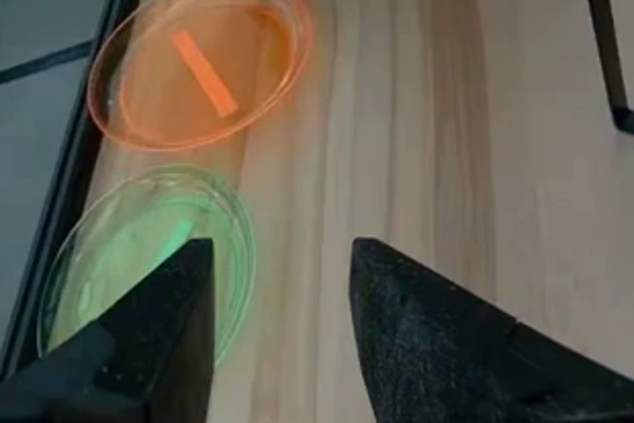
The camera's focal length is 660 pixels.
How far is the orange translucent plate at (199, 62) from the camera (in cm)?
49.1
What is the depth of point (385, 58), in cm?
38.3
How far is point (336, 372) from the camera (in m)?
0.306
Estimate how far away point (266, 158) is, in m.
0.395
